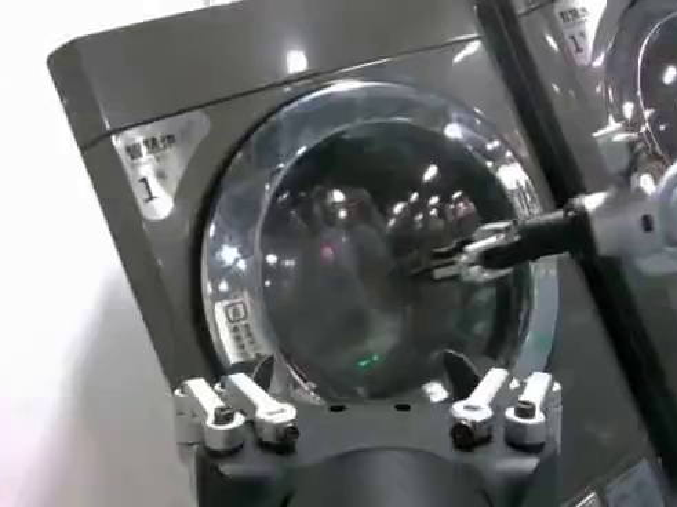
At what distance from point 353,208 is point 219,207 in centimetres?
20.2

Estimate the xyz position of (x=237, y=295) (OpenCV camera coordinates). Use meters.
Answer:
(-0.128, 0.054, 0.580)

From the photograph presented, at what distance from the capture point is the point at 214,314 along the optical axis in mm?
569

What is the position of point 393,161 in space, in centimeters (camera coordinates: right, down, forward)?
(8.3, -13.8, 68.7)

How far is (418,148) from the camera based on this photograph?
26.97 inches

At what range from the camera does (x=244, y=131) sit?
624mm

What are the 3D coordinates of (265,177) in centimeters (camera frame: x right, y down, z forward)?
(-9.7, -10.2, 60.5)

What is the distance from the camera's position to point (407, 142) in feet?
2.22

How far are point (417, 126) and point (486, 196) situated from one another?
15.7 centimetres

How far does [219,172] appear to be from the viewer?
59.9cm

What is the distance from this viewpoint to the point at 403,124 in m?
0.67

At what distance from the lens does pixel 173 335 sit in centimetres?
57.7

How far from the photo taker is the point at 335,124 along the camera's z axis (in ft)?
2.08

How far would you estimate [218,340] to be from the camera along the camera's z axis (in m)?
0.57
